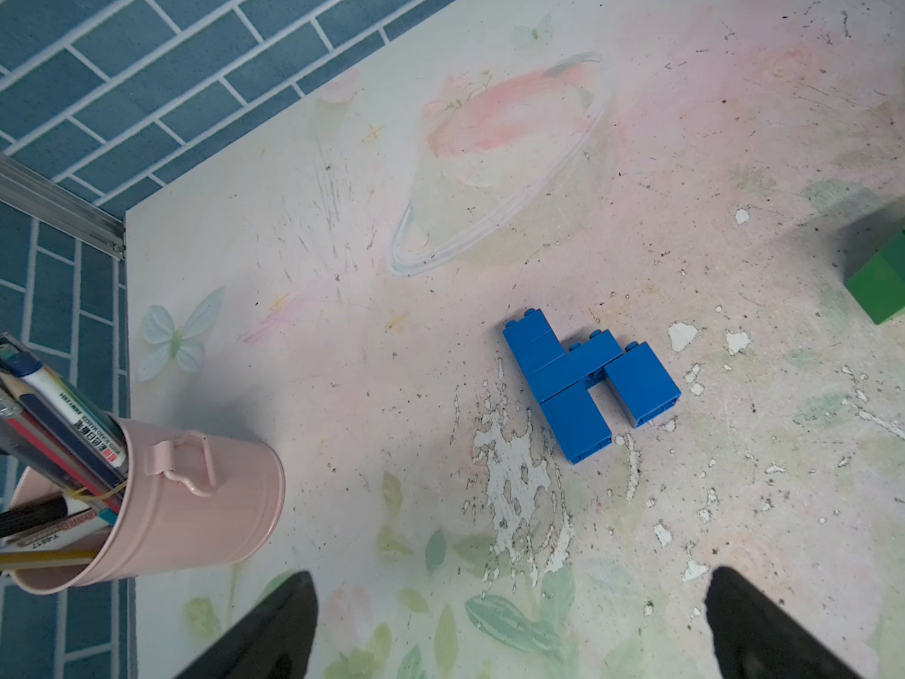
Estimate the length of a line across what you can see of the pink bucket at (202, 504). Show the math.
Real size ≈ 9.3 cm
Edge pixels: (130, 420), (156, 572)
Size in the image = √((156 − 130)² + (572 − 420)²) = 154 px
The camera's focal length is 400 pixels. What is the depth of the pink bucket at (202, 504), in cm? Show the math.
Depth = focal length × real size ÷ size in the image = 400 × 9.3 ÷ 154 = 24.2 cm
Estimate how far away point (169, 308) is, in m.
0.424
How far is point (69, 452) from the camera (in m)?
0.211
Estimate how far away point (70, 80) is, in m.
0.403
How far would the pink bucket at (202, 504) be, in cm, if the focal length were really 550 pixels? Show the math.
Depth = focal length × real size ÷ size in the image = 550 × 9.3 ÷ 154 = 33.2 cm
